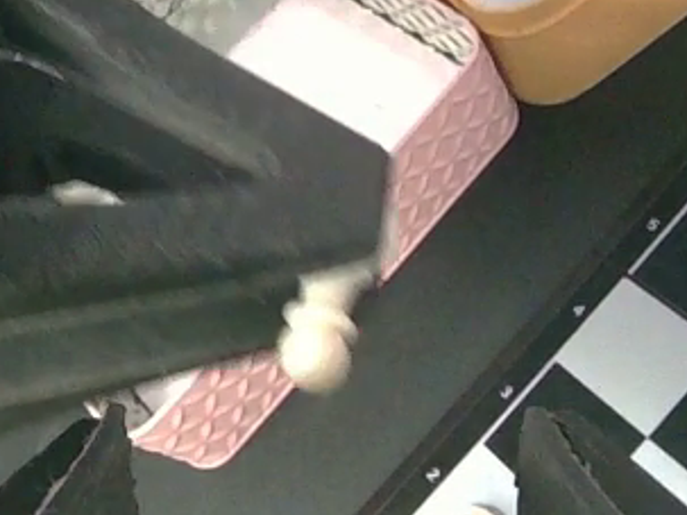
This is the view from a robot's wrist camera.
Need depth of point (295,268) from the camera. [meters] I'd estimate 0.107m.
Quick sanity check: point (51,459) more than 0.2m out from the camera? nope
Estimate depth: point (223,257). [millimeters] That's 103mm.
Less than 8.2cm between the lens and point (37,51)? nope
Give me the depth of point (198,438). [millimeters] The depth is 288mm.
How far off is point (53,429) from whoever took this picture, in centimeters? That's 33.9cm.
